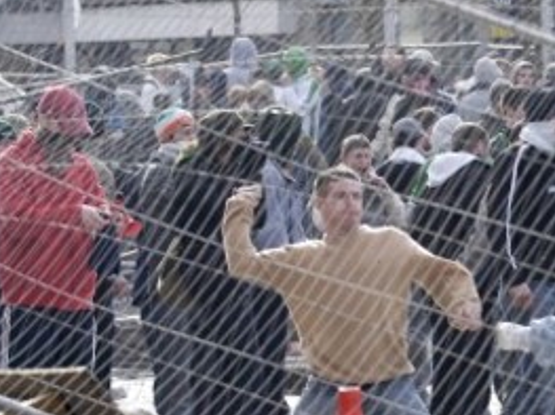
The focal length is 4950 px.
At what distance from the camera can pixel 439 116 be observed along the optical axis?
1686 cm

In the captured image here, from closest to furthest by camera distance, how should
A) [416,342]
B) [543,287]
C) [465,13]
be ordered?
[465,13] → [543,287] → [416,342]

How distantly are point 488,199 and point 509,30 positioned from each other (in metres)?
4.07

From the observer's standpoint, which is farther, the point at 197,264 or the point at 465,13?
the point at 197,264

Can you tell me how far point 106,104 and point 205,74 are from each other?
85 centimetres

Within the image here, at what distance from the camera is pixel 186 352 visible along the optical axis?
18.0 m

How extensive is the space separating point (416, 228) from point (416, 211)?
815mm

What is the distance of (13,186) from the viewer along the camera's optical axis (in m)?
18.1

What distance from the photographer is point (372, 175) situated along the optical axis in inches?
677

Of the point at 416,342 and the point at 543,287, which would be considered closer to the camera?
the point at 543,287

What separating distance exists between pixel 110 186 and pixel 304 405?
106 centimetres

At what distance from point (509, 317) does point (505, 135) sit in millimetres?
1178

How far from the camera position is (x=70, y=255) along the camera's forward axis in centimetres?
1848

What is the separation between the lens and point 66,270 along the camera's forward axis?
1882 centimetres

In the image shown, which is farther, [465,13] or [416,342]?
[416,342]

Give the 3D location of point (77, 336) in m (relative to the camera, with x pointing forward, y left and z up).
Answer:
(19.31, 0.78, -0.50)

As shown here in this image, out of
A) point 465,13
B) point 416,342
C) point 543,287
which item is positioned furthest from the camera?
point 416,342

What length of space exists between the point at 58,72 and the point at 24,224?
2081 mm

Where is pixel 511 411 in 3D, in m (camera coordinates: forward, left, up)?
(16.50, -0.78, -0.68)

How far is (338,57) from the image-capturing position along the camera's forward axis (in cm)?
1467

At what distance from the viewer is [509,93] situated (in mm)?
17690

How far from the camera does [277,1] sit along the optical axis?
14.4m

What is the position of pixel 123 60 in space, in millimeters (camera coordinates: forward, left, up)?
(16069, 499, 479)
